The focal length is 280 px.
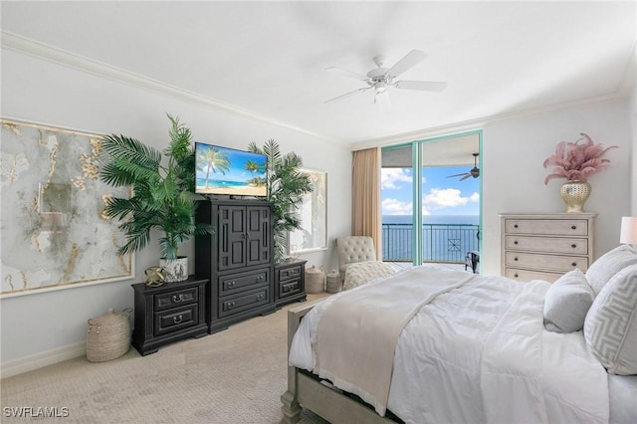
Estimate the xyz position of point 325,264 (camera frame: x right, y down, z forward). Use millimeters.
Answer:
(145, 1013, 5477)

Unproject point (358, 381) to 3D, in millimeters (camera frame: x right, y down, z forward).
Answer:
(220, 928, 1545)

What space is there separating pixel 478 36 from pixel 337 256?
13.3 feet

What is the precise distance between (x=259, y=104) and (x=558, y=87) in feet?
11.8

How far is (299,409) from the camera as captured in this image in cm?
184

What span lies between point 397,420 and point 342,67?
9.40 feet

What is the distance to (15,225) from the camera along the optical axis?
2.38 m

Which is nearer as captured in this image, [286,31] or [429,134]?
[286,31]

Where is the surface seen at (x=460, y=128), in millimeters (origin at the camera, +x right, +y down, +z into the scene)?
(2302, -1349, 4586)

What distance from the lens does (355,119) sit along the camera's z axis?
4410 millimetres

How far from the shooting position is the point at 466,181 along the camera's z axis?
4.91 metres

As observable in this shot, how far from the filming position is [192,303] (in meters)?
3.08

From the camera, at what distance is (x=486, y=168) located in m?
4.39

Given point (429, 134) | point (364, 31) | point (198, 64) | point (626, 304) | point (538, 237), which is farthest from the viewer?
point (429, 134)

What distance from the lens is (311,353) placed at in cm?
175

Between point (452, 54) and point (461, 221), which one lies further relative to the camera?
point (461, 221)

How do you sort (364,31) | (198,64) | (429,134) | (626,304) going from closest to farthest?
(626,304), (364,31), (198,64), (429,134)

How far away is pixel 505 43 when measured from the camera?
2381 millimetres

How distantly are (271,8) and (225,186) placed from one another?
2.05 metres

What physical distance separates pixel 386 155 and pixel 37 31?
16.8 ft

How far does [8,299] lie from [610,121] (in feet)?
21.5

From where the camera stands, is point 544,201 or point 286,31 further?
point 544,201

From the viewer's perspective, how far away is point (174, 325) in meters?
2.93
